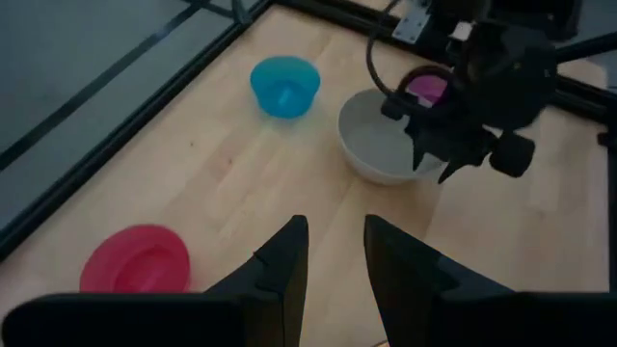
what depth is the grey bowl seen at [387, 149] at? 51.3 centimetres
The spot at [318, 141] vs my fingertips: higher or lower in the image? higher
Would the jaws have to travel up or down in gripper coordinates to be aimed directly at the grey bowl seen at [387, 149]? down
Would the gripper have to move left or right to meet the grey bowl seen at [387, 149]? right
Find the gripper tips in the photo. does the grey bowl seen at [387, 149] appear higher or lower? higher
